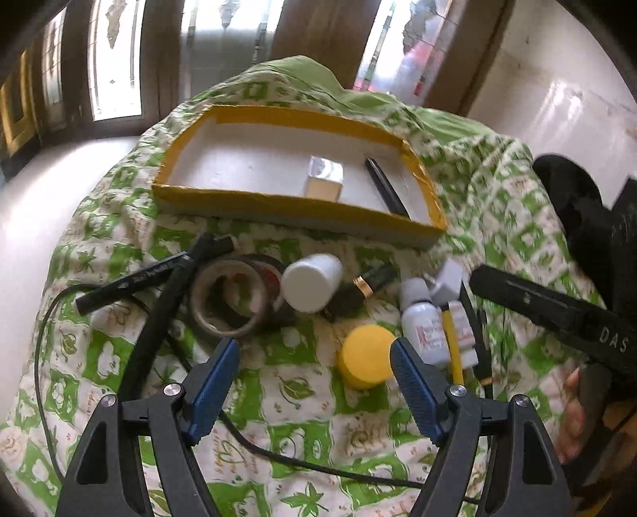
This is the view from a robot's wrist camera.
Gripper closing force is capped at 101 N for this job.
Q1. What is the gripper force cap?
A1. 101 N

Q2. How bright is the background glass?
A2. The glass panels at the top are very bright, looking washed out in places.

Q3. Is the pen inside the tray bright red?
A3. No, the pen inside the tray is black.

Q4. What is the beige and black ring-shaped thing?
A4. Rolls of tape

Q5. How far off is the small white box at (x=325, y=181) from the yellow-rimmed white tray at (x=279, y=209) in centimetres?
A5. Close to 5.7 centimeters.

